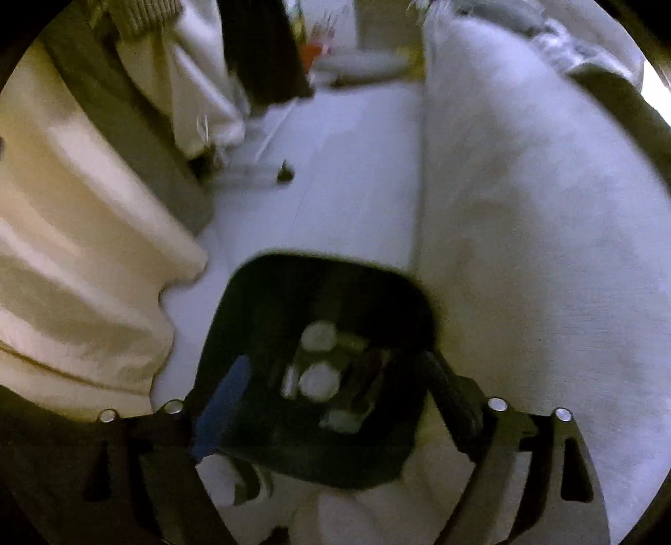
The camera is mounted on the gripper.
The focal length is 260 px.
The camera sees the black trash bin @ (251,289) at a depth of 28.9 cm.
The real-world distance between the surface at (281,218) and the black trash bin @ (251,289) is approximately 40.0 cm.
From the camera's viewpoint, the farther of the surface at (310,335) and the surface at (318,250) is the surface at (318,250).
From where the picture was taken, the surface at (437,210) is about 35.8 cm away.
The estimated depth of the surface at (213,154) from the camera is 62.6 cm.
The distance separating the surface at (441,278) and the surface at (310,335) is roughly 28.0 cm.
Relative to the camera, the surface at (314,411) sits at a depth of 42.4 cm.
